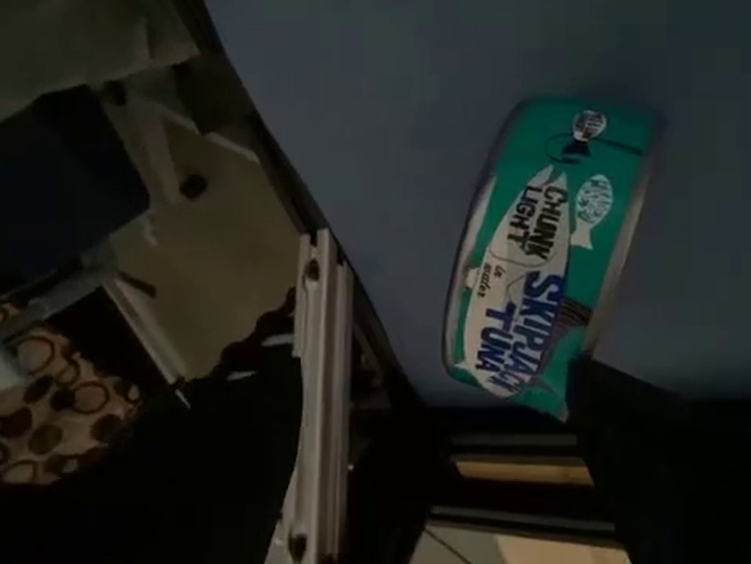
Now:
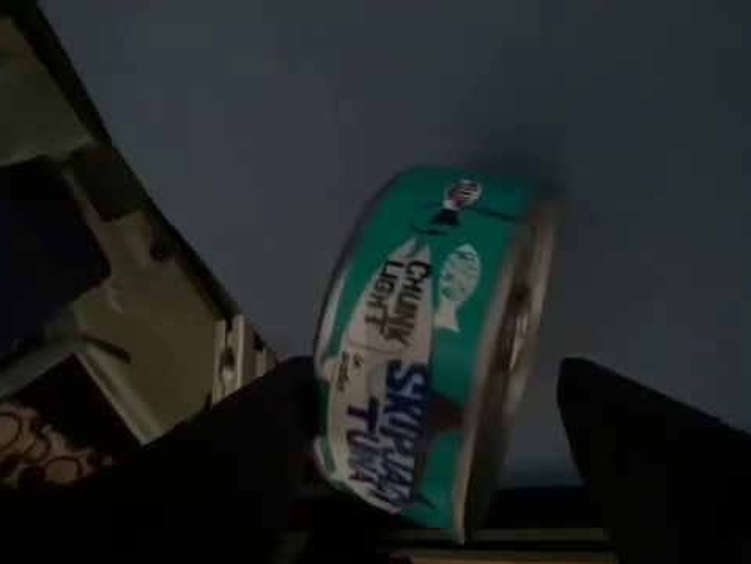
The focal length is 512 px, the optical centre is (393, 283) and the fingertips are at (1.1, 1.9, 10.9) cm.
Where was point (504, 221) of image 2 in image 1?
[631, 153]
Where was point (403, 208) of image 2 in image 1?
[537, 137]
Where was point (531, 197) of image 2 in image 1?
[652, 131]
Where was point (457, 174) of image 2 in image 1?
[572, 103]
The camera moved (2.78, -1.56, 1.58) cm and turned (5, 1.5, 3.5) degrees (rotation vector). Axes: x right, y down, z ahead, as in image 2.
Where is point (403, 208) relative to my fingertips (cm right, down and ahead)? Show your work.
Same point in image 1: (537, 137)
Lens distortion: small
With the camera's turn undone = (537, 137) rotated by (-5, -1.5, -3.5) degrees = (512, 177)
Shift in x = 512 − 403 = 109 px
Pixels from centre = 512 − 393 = 119 px
Depth = (focal length × move right − pixels from centre × move ahead) ÷ shift = (512 × 2.78 − 119 × 1.58) ÷ 109 = (1423.36 − 188.02) ÷ 109 = 1235.34 ÷ 109 = 11.3 cm
Right of the camera = (x − centre x) × depth ÷ focal length = (403 − 393) × 11.3 ÷ 512 = 0.2 cm
Down from the camera = (y − centre y) × depth ÷ focal length = (208 − 283) × 11.3 ÷ 512 = -1.7 cm
From the fingertips = (right, down, depth) − fingertips = (0.2, -1.7, 11.3) − (1.1, 1.9, 10.9) = (-0.9, -3.6, 0.4) cm
Between the fingers? no
